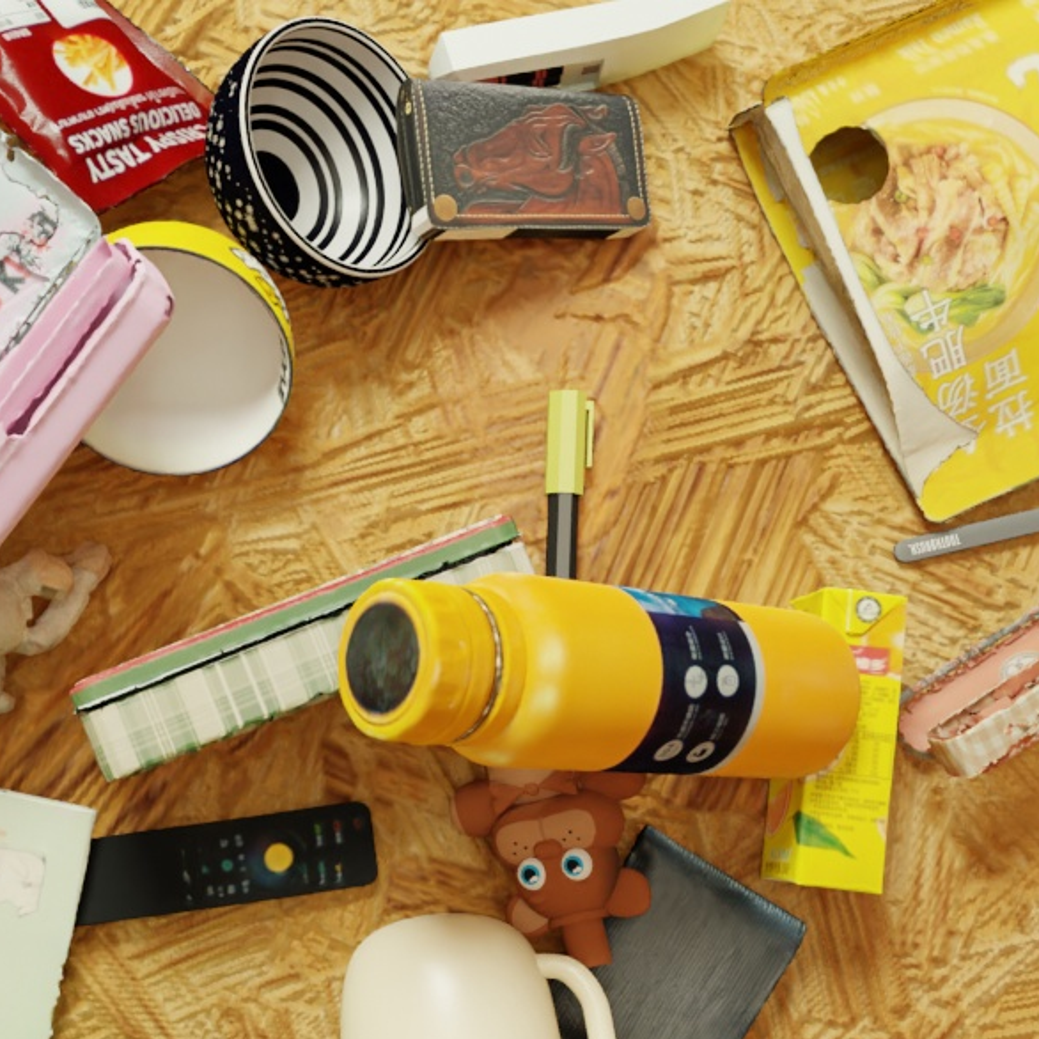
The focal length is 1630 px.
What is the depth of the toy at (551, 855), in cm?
73.6
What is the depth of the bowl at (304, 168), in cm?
76.3
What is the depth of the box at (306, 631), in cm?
72.5
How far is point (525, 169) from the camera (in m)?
0.76
